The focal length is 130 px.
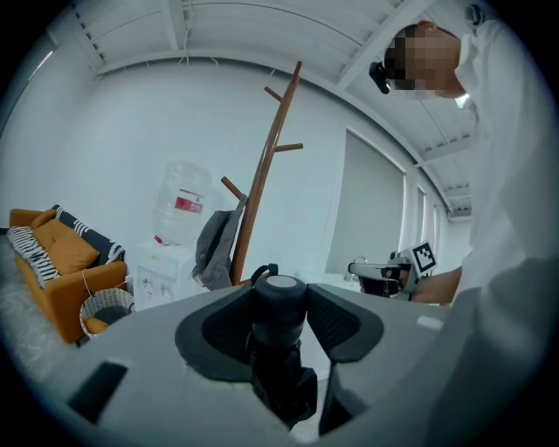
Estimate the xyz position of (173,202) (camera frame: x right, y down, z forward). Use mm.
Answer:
(-536, -98, 557)

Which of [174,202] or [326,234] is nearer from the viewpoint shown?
[174,202]

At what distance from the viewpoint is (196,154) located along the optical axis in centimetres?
84.1

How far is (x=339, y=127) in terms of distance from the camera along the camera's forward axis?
3.931 ft

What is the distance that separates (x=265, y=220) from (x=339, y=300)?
2.908ft

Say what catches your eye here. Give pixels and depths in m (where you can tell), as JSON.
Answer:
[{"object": "folded black umbrella", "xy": [279, 367]}, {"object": "coat stand", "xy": [262, 183], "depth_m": 0.334}, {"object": "grey garment", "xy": [214, 249], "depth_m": 0.283}]

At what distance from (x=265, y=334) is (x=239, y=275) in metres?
0.238

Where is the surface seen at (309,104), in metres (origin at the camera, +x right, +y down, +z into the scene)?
(0.318, -1.247, 1.110)

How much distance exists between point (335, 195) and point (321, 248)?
49.6 cm

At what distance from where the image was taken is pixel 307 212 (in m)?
1.042

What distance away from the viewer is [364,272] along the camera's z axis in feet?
0.785

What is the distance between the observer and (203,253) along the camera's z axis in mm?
278

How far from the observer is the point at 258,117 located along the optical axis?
3.209ft

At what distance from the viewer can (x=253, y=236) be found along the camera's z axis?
0.924 meters

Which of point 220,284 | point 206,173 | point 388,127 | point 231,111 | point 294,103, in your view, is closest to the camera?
point 220,284

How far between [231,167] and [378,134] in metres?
2.000

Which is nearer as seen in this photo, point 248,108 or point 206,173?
point 206,173

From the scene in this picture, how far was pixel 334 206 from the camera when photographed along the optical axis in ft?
3.677
